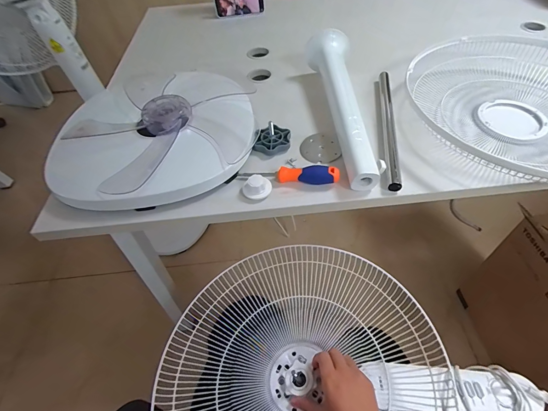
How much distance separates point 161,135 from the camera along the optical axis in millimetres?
583

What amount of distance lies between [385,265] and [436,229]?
0.291 metres

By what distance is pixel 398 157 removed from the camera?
547mm

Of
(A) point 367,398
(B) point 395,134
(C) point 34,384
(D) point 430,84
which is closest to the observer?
(A) point 367,398

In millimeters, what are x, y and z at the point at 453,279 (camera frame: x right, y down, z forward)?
(690, 285, 1144)

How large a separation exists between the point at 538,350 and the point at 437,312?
0.347 meters

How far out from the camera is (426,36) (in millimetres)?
1204

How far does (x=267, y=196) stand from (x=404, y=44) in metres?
1.117

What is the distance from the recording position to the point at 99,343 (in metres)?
1.200

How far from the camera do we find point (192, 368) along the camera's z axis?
543 millimetres

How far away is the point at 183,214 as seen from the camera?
0.534 metres

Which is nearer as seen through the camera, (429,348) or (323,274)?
(429,348)

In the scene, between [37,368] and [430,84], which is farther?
[37,368]

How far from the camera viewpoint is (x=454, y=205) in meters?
1.302

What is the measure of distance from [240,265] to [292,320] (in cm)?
14.0

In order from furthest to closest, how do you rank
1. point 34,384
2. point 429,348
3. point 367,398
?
point 34,384
point 429,348
point 367,398

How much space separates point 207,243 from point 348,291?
2.868 ft

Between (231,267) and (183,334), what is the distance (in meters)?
0.138

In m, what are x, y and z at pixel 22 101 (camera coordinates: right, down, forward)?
(-1.452, -0.603, 1.859)

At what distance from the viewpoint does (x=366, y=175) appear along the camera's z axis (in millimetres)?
502

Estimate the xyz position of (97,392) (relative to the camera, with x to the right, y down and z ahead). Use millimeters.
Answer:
(-618, 657, 1125)

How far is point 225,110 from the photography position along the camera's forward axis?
62.9cm

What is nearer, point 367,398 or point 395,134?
point 367,398
